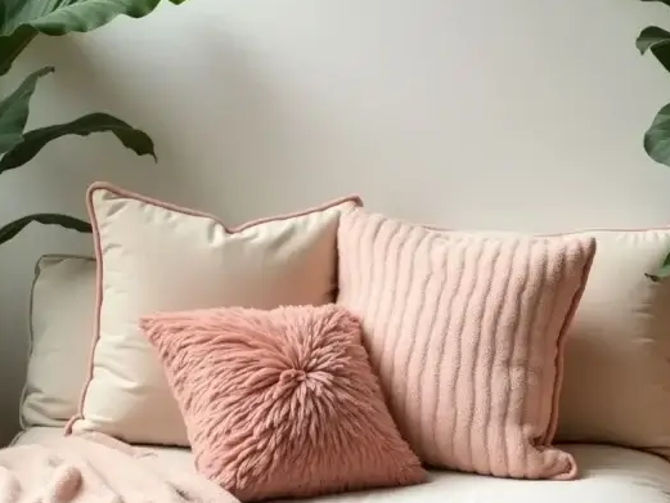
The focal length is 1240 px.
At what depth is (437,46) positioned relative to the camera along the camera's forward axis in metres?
2.51

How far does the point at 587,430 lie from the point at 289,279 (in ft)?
1.97

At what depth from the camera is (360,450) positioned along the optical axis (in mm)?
1928

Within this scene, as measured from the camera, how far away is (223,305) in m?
2.25

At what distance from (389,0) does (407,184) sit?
1.23 feet

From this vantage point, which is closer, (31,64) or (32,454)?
(32,454)

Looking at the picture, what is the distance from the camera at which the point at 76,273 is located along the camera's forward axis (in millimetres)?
2500

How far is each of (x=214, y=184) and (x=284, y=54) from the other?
0.31 meters

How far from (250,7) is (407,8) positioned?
323 mm

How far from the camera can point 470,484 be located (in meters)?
1.95

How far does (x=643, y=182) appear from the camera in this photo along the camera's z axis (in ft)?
8.13

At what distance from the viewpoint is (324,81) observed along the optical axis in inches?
101

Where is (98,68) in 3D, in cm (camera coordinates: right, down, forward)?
(-49, -38, 261)

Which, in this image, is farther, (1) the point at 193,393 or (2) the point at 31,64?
(2) the point at 31,64

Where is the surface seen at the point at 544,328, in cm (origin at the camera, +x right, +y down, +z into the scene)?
(35, 13, 204)

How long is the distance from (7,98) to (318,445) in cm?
99

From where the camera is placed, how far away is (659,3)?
2.45m

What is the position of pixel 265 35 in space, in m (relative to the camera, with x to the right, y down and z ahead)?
(-0.14, -0.44, 2.56)

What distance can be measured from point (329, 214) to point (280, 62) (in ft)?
1.29

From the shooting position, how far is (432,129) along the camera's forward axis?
2.53 m
